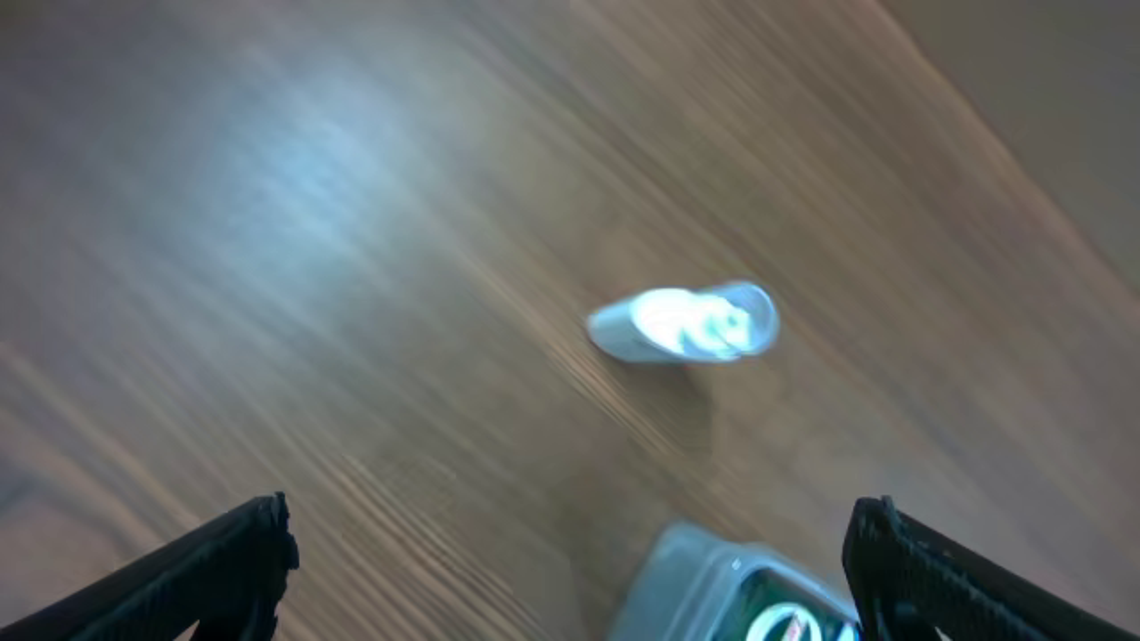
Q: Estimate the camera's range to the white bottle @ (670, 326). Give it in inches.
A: 11.0 inches
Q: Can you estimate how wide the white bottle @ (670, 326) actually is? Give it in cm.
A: 3.4 centimetres
